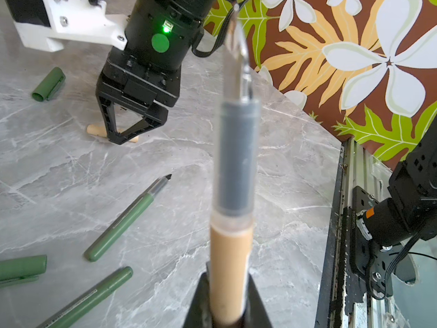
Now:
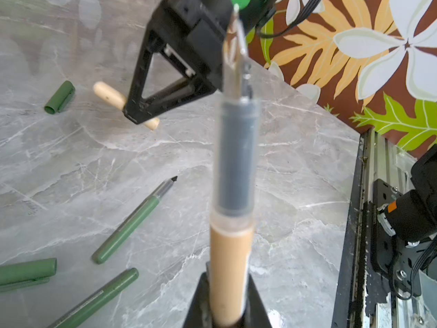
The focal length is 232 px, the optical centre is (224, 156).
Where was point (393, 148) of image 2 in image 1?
[370, 158]
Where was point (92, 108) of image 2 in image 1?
[84, 98]
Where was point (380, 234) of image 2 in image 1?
[358, 238]
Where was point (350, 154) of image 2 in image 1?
[333, 161]
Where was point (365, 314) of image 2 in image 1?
[344, 313]
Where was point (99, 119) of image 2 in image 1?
[90, 110]
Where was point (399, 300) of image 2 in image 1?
[374, 300]
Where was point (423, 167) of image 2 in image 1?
[395, 178]
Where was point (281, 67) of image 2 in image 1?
[271, 72]
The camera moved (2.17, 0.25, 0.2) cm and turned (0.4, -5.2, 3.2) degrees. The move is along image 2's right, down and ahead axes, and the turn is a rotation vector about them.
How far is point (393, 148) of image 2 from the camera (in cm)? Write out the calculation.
Same point in image 1: (370, 158)
Lens distortion: small
With the camera's turn undone = (370, 158) rotated by (-0.4, 5.2, -3.2) degrees = (401, 151)
Shift in x = 401 - 393 = 8 px, too small to triangulate
Depth ≈ 58.8 cm
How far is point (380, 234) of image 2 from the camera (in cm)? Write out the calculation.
Same point in image 1: (358, 238)
Lens distortion: small, but non-square pixels can throw off triangulation
Depth ≈ 35.8 cm
